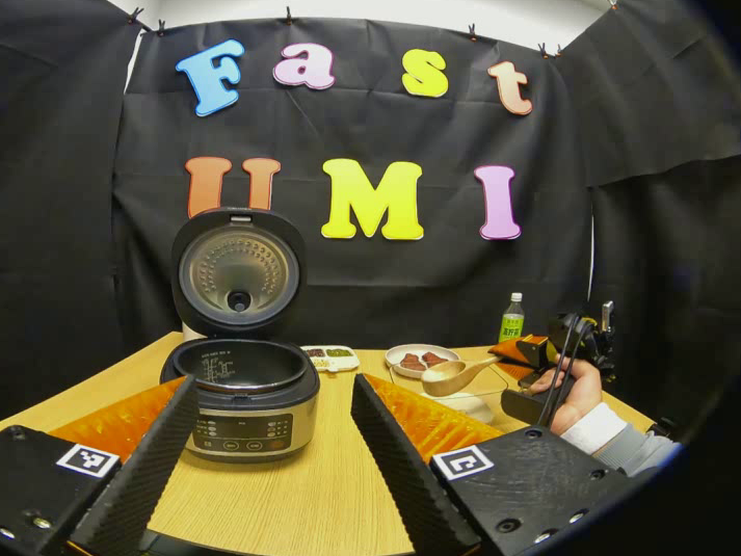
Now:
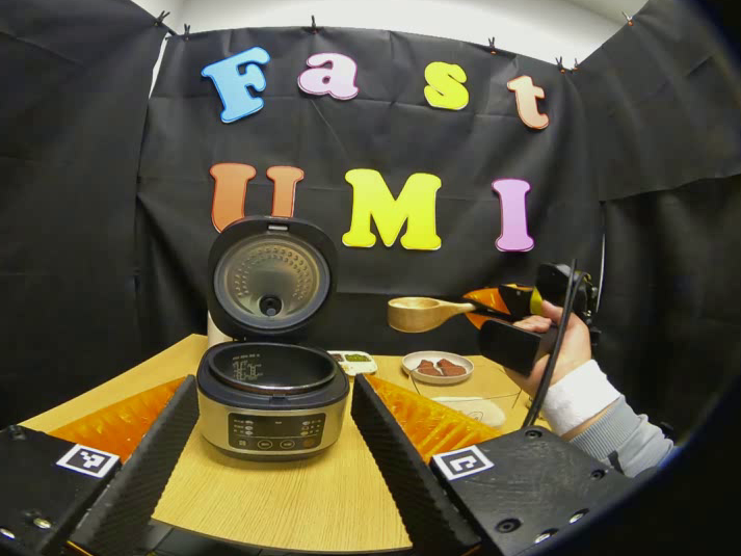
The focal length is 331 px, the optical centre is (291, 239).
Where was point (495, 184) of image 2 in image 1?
[477, 171]
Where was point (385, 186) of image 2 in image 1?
[364, 176]
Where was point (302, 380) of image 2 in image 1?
[273, 378]
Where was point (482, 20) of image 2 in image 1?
[462, 7]
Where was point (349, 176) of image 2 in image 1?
[327, 166]
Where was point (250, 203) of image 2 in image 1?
[227, 196]
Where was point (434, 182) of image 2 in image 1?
[415, 170]
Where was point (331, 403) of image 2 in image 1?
[298, 403]
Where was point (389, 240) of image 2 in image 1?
[369, 231]
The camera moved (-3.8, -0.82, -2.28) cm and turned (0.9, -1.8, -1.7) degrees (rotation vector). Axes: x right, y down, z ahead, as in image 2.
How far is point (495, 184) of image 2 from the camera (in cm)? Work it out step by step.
Match in image 1: (477, 171)
Lens distortion: too large to triangulate
Depth ≈ 101.7 cm
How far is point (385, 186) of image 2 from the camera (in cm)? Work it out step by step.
Match in image 1: (364, 176)
Lens distortion: too large to triangulate
Depth ≈ 109.0 cm
